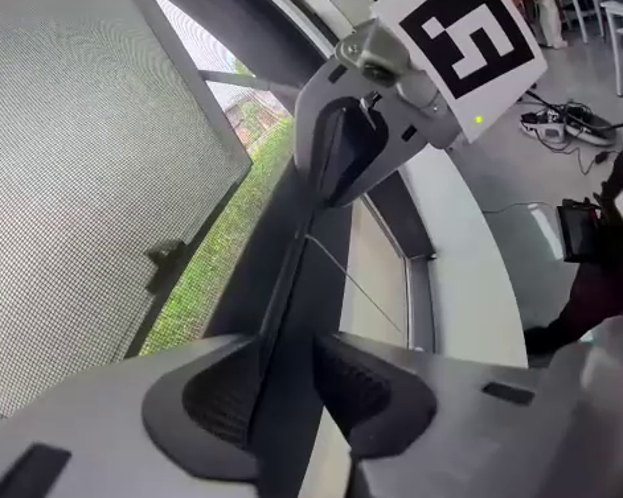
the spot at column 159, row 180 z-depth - 13.0 in
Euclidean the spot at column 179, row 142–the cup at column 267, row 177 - Not visible
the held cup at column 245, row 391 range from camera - Held cup not visible
